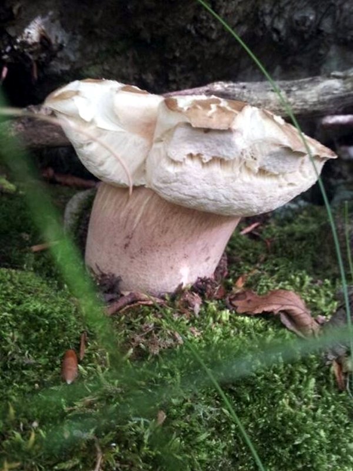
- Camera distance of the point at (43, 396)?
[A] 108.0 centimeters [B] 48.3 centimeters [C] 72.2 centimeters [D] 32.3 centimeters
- [D] 32.3 centimeters
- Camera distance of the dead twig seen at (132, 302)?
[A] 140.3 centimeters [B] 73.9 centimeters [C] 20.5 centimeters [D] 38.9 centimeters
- [D] 38.9 centimeters
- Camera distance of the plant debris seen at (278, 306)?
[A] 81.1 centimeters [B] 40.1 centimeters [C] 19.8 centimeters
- [B] 40.1 centimeters
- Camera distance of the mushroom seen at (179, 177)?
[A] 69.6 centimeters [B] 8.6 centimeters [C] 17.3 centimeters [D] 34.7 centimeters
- [D] 34.7 centimeters
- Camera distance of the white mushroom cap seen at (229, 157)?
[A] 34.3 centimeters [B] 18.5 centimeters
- [A] 34.3 centimeters
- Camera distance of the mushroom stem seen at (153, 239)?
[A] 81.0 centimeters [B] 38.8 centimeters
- [B] 38.8 centimeters
